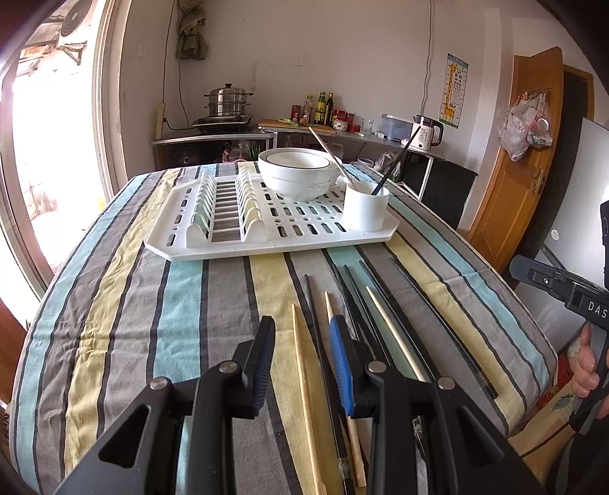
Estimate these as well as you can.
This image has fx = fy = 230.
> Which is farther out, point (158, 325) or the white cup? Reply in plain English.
Looks like the white cup.
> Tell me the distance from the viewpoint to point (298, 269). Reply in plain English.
About 25.1cm from the camera.
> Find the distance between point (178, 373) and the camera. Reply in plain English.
Looks like 14.3cm.
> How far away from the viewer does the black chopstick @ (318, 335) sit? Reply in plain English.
Maybe 18.6cm.
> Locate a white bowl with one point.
(300, 171)
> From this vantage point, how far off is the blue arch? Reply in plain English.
The camera can't see the blue arch from here.
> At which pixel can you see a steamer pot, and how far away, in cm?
(228, 101), 95.8cm
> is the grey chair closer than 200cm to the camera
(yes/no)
I can't tell, because I don't see any grey chair.
